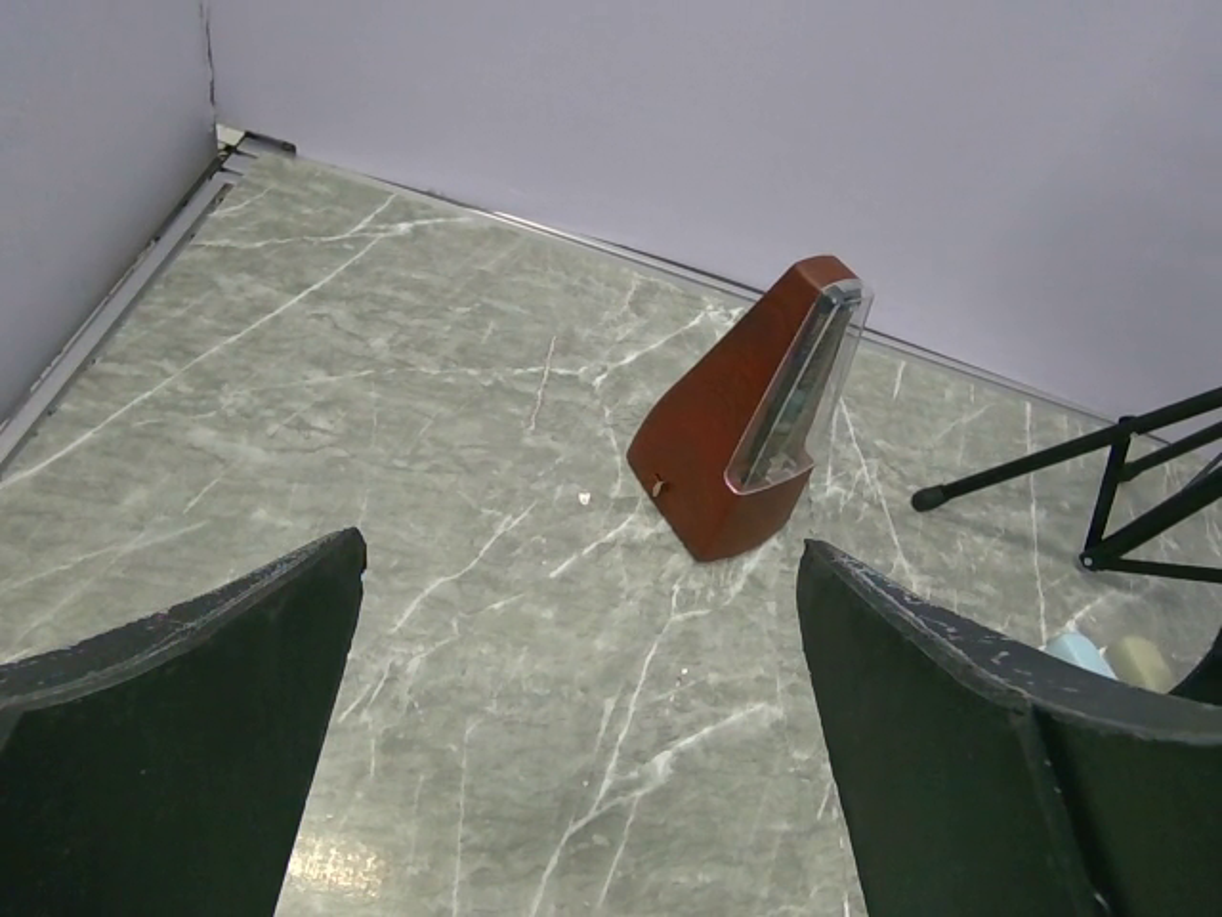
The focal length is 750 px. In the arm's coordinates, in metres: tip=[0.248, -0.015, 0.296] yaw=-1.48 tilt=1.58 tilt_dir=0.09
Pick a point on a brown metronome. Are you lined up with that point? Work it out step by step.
Brown metronome: pixel (722, 449)
Going straight down, the gripper lands at: (405, 860)
Gap right in the picture ≈ 0.145 m
Gap up in the picture ≈ 0.230 m
Picture right, in the arm's axes = (cos(yaw), sin(yaw)) = (cos(-1.48), sin(-1.48)) = (0.091, -0.996)
Picture up, in the arm's axes = (-sin(yaw), cos(yaw)) = (0.996, 0.091)
Move = gap right × picture right + gap up × picture up = 0.145 × (0.091, -0.996) + 0.230 × (0.996, 0.091) = (0.242, -0.123) m
Goal = tip + move = (0.248, -0.015) + (0.242, -0.123) = (0.490, -0.138) m
Distance to move = √(0.242² + (-0.123)²) = 0.271 m
Lined up (within 0.02 m)? 0.271 ≥ 0.02, so no
